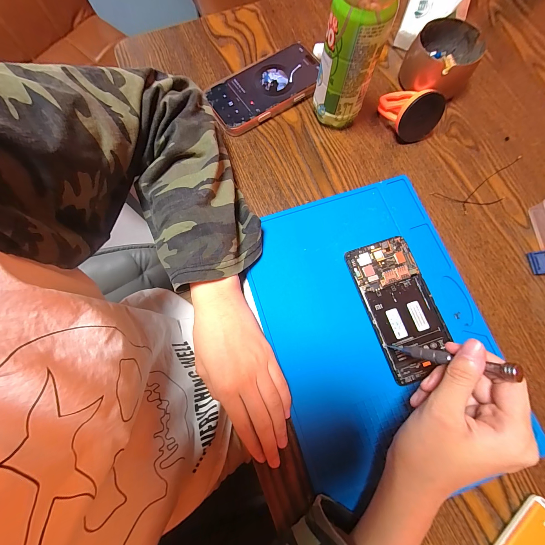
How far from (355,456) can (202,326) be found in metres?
0.190

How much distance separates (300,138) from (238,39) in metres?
0.203

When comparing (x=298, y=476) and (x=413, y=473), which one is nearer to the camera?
(x=413, y=473)

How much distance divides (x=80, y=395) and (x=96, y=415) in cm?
3.0

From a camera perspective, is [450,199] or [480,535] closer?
[480,535]

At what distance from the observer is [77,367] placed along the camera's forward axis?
0.218 m

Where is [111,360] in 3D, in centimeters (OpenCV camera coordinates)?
(-16.4, 8.9, 25.3)

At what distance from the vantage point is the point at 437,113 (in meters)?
0.302

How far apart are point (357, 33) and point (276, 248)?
214mm

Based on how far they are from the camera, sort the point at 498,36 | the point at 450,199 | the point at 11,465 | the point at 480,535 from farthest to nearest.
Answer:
the point at 498,36, the point at 450,199, the point at 480,535, the point at 11,465

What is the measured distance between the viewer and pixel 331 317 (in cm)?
27.2

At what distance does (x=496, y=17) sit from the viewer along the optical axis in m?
0.395

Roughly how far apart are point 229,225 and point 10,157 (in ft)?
0.539

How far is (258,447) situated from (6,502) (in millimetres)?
171

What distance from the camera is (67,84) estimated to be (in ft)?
0.663

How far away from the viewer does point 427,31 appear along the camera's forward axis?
0.334m

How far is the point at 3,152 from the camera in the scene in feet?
0.573

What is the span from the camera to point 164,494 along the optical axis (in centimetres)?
27.4

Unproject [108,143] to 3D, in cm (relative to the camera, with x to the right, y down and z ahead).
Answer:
(-14.8, -11.7, 22.5)

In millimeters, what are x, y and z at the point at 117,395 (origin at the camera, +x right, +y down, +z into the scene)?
(-157, 125, 252)

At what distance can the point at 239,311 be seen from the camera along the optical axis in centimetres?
24.5

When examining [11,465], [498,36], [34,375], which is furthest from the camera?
[498,36]

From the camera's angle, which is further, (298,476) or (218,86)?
(218,86)
